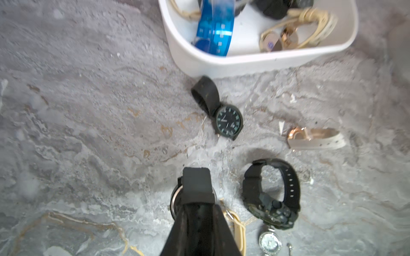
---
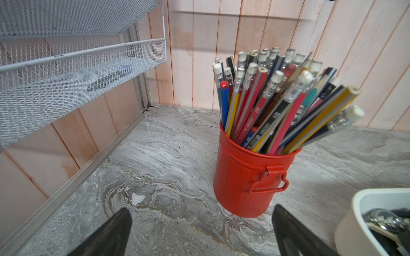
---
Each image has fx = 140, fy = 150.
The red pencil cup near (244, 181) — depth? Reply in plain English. The depth is 160 mm.
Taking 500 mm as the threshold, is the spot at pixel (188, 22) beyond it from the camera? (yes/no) no
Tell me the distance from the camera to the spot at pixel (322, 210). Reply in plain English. The spot at pixel (322, 210) sits about 210 mm away.
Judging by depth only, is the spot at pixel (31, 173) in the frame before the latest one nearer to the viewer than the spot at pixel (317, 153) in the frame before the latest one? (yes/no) yes
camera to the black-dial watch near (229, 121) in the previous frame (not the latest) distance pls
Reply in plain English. Around 185 mm.
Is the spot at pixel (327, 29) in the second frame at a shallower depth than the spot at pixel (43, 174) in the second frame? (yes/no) no
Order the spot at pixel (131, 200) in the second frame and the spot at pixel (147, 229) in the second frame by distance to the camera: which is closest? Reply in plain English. The spot at pixel (147, 229) in the second frame is the nearer one.
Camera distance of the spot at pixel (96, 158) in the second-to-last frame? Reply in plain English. Looks like 153 mm.
